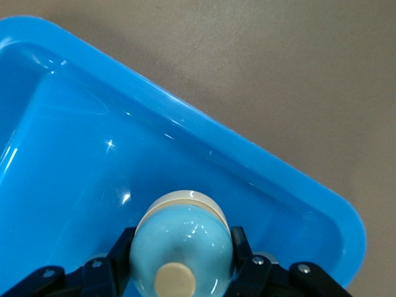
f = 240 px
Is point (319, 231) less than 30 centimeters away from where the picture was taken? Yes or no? Yes
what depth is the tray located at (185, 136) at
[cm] It's 15.3 centimeters away.
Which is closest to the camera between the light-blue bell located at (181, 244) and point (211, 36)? Looks like the light-blue bell located at (181, 244).
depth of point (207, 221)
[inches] Depth: 4.9 inches.
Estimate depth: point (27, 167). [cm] Roughly 17.2 centimeters from the viewpoint.
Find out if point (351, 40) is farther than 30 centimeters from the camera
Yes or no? No
